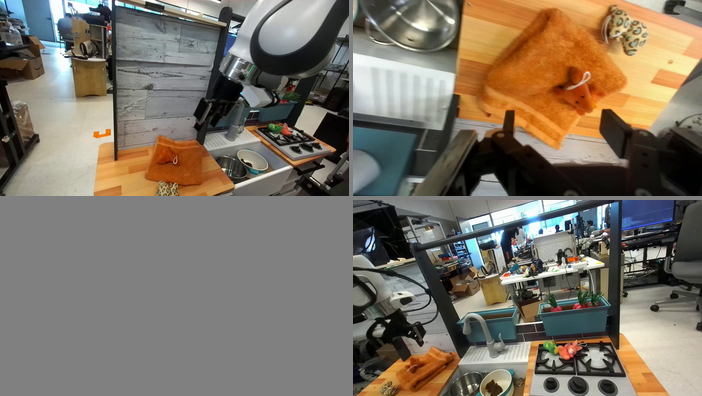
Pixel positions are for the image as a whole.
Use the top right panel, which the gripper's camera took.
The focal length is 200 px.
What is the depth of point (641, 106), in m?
0.40
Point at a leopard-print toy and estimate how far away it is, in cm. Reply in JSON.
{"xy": [634, 34], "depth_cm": 28.0}
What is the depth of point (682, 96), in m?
1.20
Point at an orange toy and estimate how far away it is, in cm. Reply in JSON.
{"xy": [580, 95], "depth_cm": 31.7}
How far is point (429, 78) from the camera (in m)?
0.31
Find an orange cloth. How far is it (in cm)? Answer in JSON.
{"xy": [543, 59], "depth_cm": 29.4}
